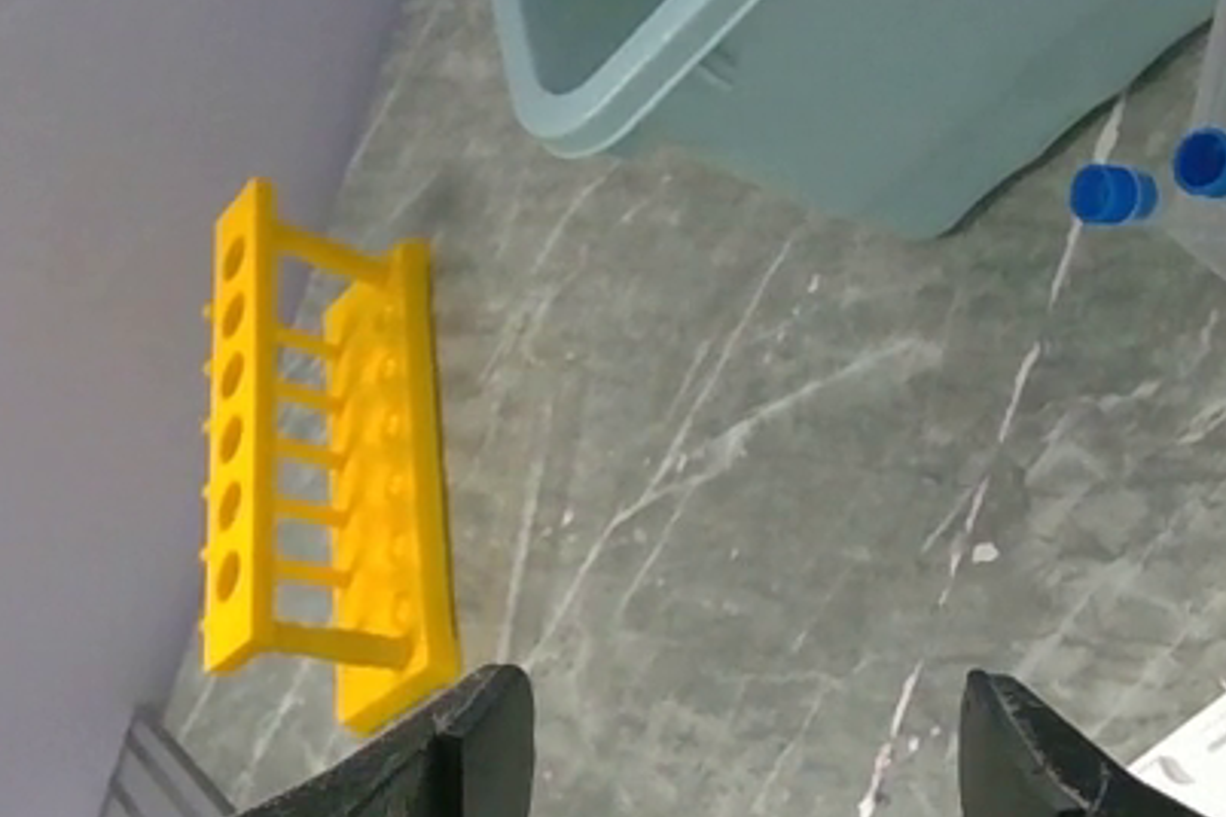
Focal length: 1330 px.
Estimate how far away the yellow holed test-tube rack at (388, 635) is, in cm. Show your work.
True span ≈ 9.8 cm
Edge pixels: (208, 457), (440, 457)
Span in pixels = 440 - 208 = 232 px
Distance from the camera = focal length * true span / span in pixels = 1330 * 9.8 / 232 = 56.2 cm
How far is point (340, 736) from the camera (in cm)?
61.9
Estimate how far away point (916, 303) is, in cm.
42.9
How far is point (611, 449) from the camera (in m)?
0.523
